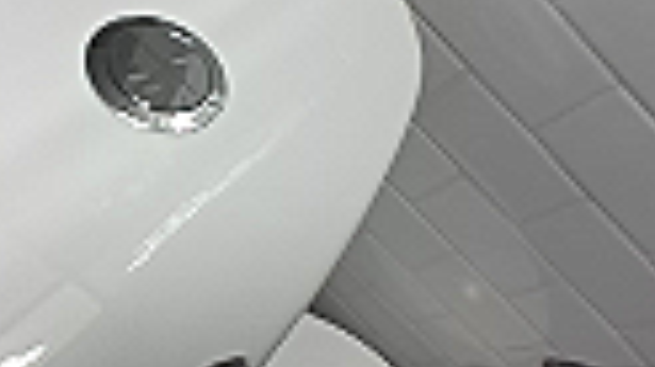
Along the camera's viewing axis, the spot at <609, 353> is 50 cm out.
As the crow flies, the spot at <604, 140> to the spot at <588, 263> is 13 cm.
The distance between the lens and the spot at <481, 247> is 53 cm.
As far as I can tell, the spot at <604, 140> is 42 cm from the camera.
The range from the camera to the spot at <588, 263> is 47 cm.
Measured from the camera, the spot at <625, 204> is 43 cm away.
